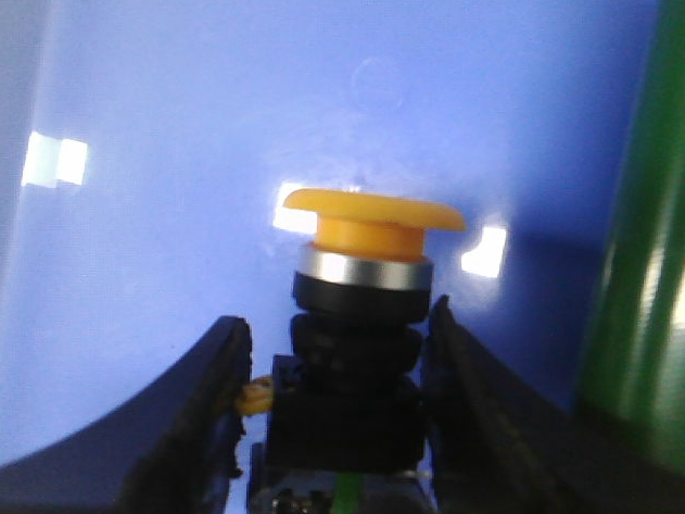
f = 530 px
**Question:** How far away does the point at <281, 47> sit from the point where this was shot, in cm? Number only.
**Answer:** 15.3

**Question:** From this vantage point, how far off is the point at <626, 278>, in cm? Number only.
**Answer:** 8.9

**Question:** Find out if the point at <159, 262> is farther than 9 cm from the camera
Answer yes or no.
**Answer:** Yes

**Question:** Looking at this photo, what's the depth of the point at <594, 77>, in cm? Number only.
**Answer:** 14.2

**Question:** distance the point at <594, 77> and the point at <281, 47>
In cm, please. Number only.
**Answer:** 8.7

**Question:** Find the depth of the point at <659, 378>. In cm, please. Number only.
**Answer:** 8.5

